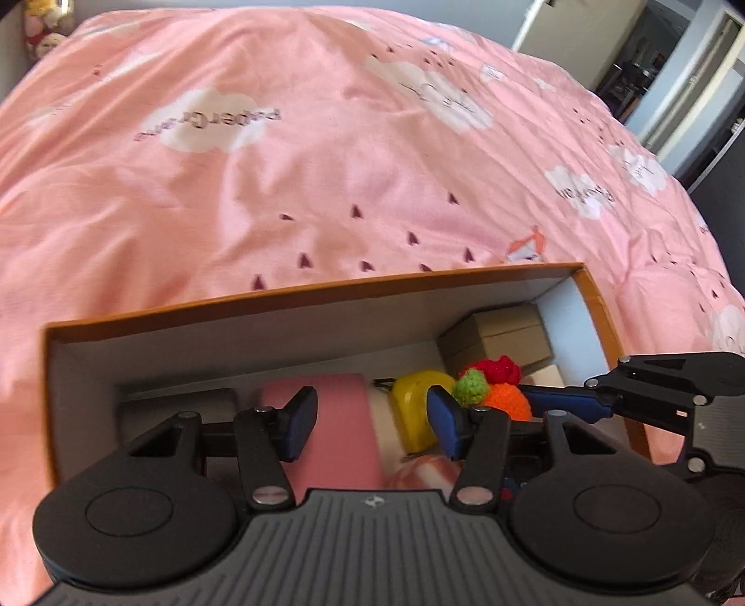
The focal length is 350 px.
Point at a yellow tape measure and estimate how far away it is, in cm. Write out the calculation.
Position in the image: (416, 410)
Edges: (405, 448), (427, 369)
Apparent size = √((427 − 405)² + (448 − 369)²) = 82 px
Actual size ≈ 5.7 cm
Distance = focal length × actual size / apparent size = 350 × 5.7 / 82 = 24.3 cm
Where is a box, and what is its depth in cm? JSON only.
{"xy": [303, 291], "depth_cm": 12.9}
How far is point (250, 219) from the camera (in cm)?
26.2
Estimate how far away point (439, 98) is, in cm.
49.0
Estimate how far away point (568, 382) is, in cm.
22.3
